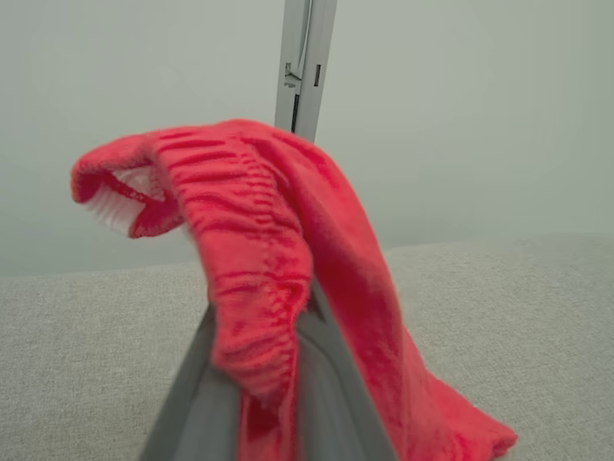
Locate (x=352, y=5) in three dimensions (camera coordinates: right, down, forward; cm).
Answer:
(6.8, -34.0, 64.1)

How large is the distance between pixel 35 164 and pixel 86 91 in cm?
15.1

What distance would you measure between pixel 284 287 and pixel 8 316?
1.193ft

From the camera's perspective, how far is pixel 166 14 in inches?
22.22

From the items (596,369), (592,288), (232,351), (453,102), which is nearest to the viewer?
(232,351)

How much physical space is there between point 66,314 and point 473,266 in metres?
0.429

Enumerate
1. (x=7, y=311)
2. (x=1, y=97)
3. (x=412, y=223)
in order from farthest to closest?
(x=412, y=223) → (x=1, y=97) → (x=7, y=311)

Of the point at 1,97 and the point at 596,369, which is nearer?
the point at 596,369

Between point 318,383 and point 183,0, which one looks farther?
point 183,0

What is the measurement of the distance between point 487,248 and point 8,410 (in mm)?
527

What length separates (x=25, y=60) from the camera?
0.537 meters

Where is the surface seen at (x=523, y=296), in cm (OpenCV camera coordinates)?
(22.2, 6.9, 45.4)

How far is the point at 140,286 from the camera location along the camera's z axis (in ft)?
1.272

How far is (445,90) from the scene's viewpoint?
763 mm

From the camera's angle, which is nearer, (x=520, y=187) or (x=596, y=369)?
(x=596, y=369)

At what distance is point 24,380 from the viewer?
27.8 cm

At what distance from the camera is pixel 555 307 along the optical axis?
0.446 meters

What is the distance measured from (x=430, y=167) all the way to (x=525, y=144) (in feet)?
0.654

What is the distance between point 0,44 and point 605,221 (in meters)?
1.278

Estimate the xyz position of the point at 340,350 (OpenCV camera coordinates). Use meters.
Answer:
(0.006, 0.021, 0.074)

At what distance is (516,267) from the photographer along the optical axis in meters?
0.509

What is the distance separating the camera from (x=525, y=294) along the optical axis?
0.457m

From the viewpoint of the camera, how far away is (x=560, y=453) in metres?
0.301
